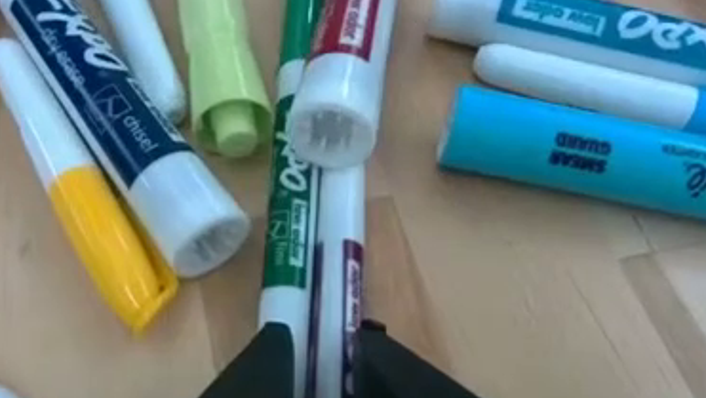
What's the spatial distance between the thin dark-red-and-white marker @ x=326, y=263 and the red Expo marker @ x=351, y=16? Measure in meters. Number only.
0.046

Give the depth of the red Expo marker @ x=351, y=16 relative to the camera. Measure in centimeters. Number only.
11.5

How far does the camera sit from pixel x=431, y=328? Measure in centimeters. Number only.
11.0

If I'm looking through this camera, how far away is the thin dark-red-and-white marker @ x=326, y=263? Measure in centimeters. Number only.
10.1

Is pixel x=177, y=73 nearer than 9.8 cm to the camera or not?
No.

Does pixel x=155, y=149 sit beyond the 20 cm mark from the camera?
No.

